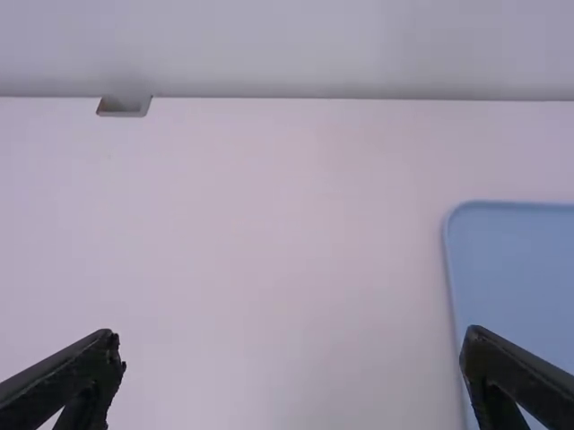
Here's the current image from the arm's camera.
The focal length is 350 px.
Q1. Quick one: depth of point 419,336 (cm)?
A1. 29 cm.

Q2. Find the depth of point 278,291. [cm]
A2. 31 cm from the camera.

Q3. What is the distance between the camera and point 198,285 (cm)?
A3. Around 32 cm.

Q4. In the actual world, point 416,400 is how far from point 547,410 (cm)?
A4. About 23 cm apart.

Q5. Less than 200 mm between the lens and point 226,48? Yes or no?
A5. No.

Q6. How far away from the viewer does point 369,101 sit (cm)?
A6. Its depth is about 41 cm.

